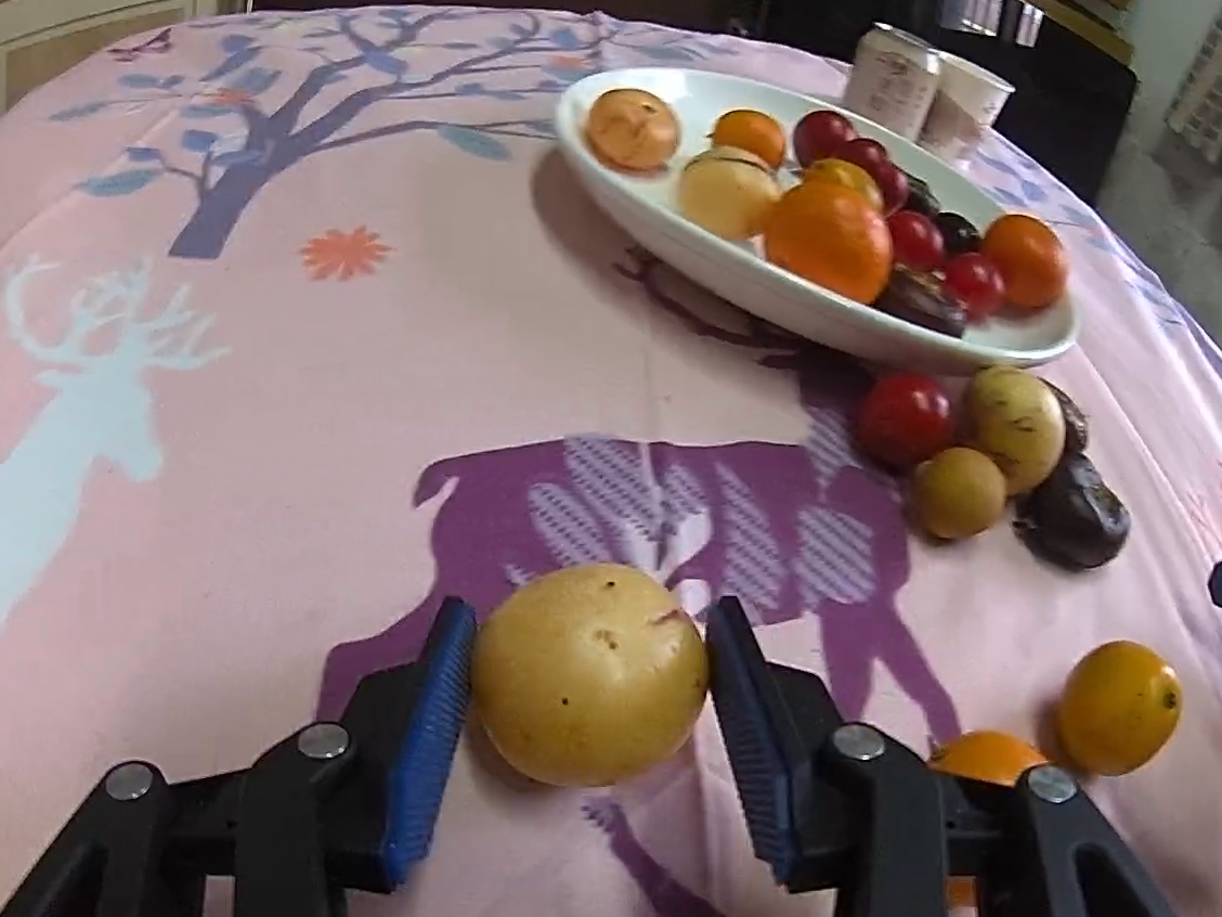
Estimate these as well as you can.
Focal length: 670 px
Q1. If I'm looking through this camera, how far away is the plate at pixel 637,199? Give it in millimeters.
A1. ~202 mm.

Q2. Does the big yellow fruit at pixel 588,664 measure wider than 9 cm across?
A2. No.

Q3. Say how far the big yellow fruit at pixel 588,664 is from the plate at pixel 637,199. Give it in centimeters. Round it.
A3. ~15 cm.

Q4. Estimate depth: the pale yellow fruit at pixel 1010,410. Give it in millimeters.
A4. ~174 mm.

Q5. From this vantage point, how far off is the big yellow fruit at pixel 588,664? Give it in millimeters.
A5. ~102 mm.

